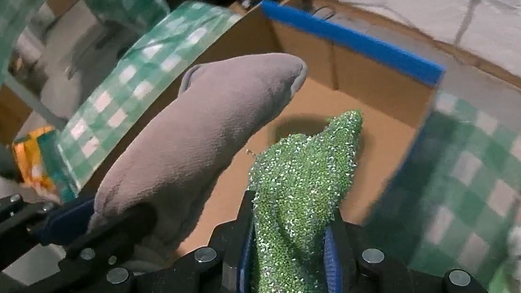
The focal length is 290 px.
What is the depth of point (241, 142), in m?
0.181
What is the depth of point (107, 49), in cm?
124.8
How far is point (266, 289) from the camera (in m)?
0.087
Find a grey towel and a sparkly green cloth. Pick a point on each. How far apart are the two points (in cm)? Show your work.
Grey towel: pixel (207, 143), depth ≈ 16.4 cm
Sparkly green cloth: pixel (306, 200), depth ≈ 11.1 cm
Difference across the image ≈ 5.7 cm
Depth difference = 16.4 - 11.1 = 5.3 cm
Straight-line distance = √(difference across the image² + depth difference²) = √(5.7² + 5.3²) = 7.8 cm
